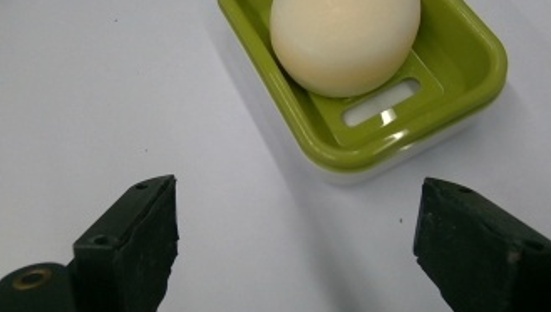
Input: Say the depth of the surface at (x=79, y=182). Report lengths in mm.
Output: Approx. 200 millimeters.
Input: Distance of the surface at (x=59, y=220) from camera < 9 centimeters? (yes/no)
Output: No.
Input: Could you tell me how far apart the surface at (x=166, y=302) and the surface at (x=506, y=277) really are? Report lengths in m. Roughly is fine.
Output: Approx. 0.15 meters.
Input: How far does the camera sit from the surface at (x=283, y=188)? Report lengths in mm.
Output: Approx. 182 millimeters.
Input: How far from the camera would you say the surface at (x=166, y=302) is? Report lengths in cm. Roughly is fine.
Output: Approx. 17 centimeters.
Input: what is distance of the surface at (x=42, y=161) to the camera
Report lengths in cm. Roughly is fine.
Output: Approx. 21 centimeters.
